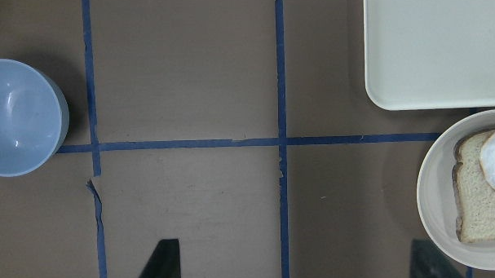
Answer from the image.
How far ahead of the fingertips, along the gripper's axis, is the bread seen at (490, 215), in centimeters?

About 29.5 cm, forward only.

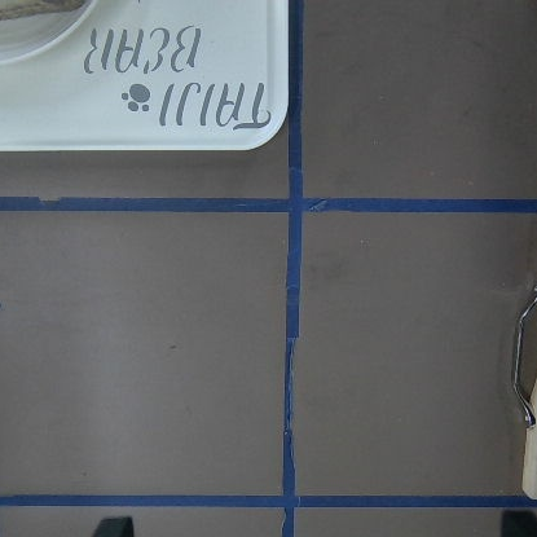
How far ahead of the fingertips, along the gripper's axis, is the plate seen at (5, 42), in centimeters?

About 28.5 cm, forward only.

